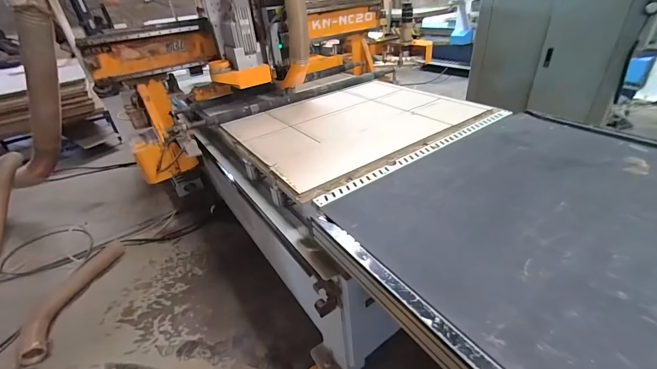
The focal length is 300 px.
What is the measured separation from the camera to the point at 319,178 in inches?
47.16

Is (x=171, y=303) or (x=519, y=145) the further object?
(x=171, y=303)

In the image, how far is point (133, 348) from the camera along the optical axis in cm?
166.4

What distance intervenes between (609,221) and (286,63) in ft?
6.231

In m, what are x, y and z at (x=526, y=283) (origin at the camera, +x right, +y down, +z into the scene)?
(0.483, 0.241, 0.740)

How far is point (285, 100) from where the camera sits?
210.2 cm

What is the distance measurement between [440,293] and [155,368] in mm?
1565

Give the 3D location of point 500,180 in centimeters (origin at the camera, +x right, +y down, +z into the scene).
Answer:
(63.2, -1.6, 111.3)

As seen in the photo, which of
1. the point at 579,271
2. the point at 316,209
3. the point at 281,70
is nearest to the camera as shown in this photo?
the point at 579,271

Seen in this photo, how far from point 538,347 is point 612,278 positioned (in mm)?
301

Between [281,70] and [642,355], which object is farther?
[281,70]

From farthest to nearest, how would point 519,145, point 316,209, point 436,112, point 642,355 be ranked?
point 436,112 > point 519,145 > point 316,209 > point 642,355

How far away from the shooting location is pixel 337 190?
1.171 metres

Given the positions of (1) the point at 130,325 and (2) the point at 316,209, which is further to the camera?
(1) the point at 130,325

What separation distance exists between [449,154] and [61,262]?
2714 mm

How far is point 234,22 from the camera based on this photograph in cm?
178.9

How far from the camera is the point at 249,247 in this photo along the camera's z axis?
6.733 ft

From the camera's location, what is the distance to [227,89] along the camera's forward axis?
7.161 feet

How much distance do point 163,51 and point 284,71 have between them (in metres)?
0.796

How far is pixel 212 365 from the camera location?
1.516 m

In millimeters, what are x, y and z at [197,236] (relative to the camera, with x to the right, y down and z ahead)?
(-1052, 421, 2432)

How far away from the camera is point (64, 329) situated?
178.4cm

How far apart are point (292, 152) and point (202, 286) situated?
1.152 metres
